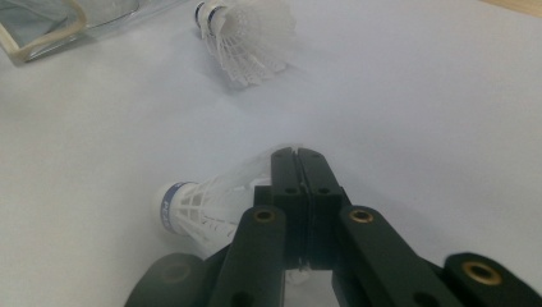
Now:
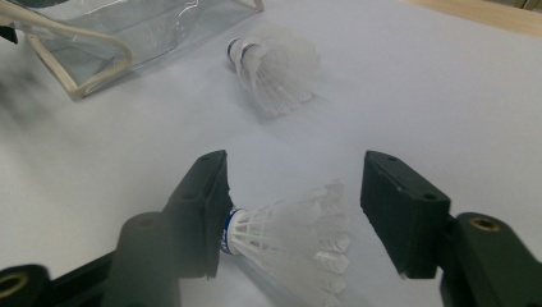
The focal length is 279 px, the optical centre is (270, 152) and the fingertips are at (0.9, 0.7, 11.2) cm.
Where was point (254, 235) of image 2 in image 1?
[195, 209]
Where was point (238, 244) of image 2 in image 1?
[181, 220]
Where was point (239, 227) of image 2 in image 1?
[184, 200]
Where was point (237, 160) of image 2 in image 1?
[196, 134]
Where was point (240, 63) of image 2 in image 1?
[208, 28]
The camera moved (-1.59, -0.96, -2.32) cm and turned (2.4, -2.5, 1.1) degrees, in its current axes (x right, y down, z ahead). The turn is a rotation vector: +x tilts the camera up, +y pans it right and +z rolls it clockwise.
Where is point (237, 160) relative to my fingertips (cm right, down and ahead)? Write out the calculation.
Same point in image 1: (196, 134)
Lens distortion: small
With the camera's turn undone = (196, 134) rotated by (-2.4, 2.5, -1.1) degrees = (209, 147)
Disparity in x = 209 - 237 = -28 px
Pixels from centre = 209 - 270 = -61 px
Depth = (focal length * move right - pixels from centre * move ahead) / disparity = (279 * (-1.59) - (-61) * (-2.32)) / (-28) = (-443.61 - 141.52) / (-28) = -585.13 / (-28) = 20.9 cm
Right of the camera = (x - centre x) * depth / focal length = (237 - 270) * 20.9 / 279 = -2.5 cm
Down from the camera = (y - centre y) * depth / focal length = (160 - 152) * 20.9 / 279 = 0.6 cm
Offset = (right, down, depth) - fingertips = (-2.5, 0.6, 20.9) - (0.9, 0.7, 11.2) = (-3.4, -0.1, 9.7) cm
Would the fingertips close on that exact spot? no
